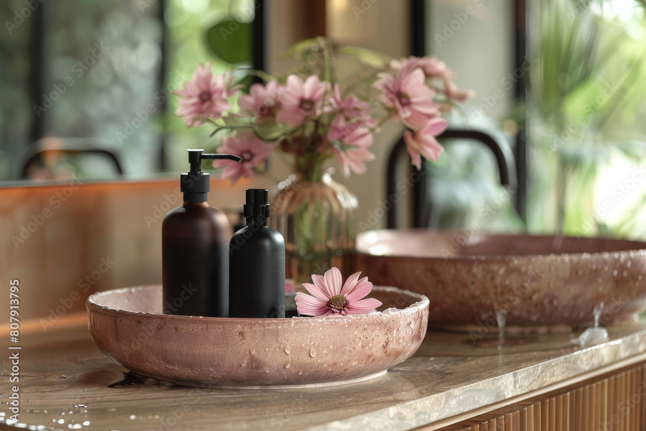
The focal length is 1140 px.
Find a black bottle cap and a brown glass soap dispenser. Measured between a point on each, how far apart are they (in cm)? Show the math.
Black bottle cap: at (198, 176), depth ≈ 121.4 cm
Brown glass soap dispenser: at (195, 248), depth ≈ 120.0 cm
Gap across the image ≈ 7.7 cm
Depth gap = 121.4 − 120.0 = 1.4 cm
Total distance = √(gap across the image² + depth gap²) = √(7.7² + 1.4²) = 7.8 cm
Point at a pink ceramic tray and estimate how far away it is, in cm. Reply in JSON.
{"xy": [254, 342], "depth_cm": 108.9}
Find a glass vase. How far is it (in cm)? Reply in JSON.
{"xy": [314, 224], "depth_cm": 144.3}
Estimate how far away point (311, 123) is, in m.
1.411
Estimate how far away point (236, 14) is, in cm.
166.4
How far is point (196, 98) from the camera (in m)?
1.386
